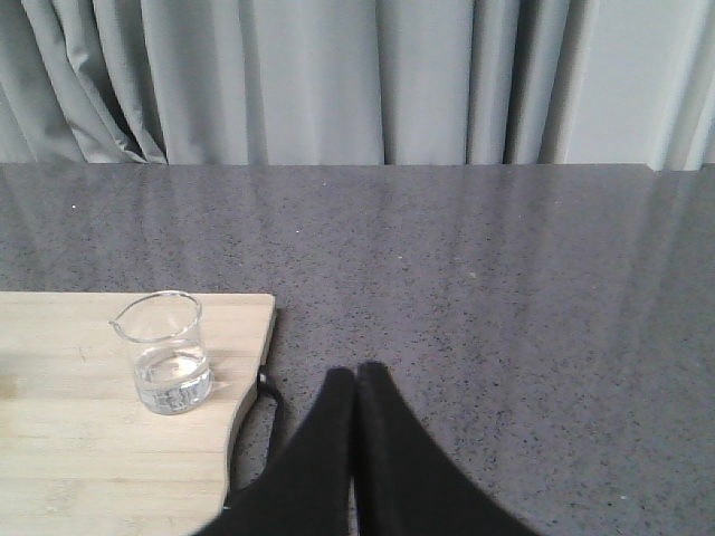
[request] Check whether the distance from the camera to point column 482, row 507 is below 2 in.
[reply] No.
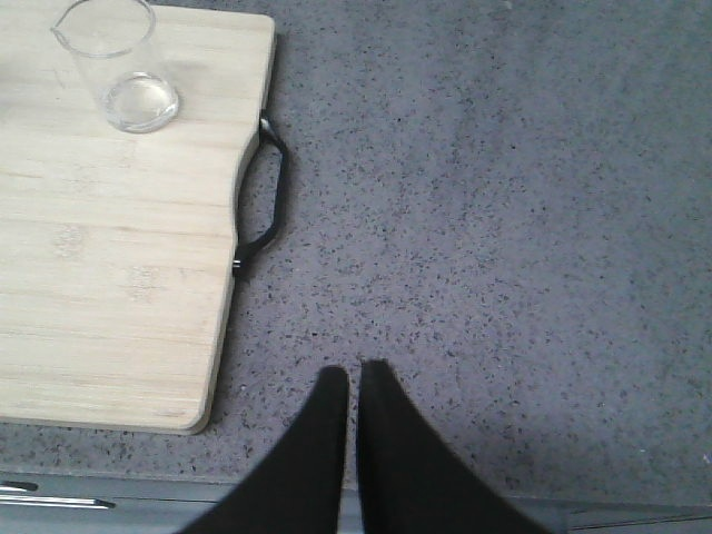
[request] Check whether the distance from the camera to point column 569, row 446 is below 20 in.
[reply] Yes.
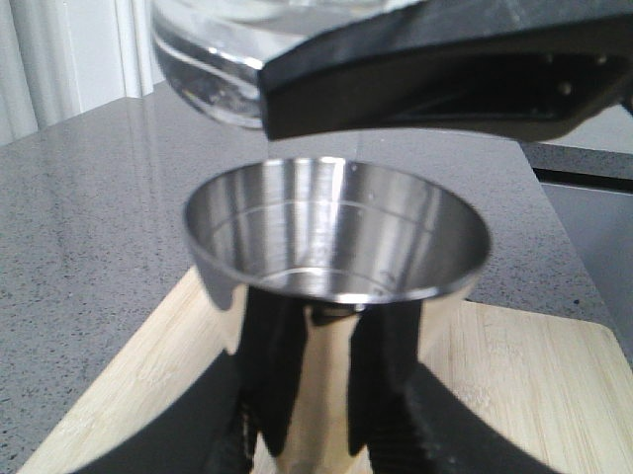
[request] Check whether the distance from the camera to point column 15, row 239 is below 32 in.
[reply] Yes.
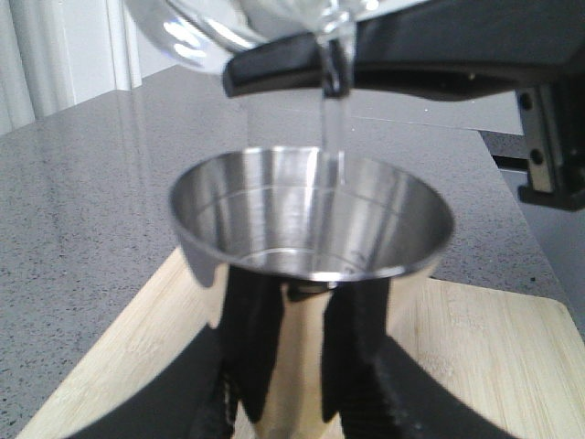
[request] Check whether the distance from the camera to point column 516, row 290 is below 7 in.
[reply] No.
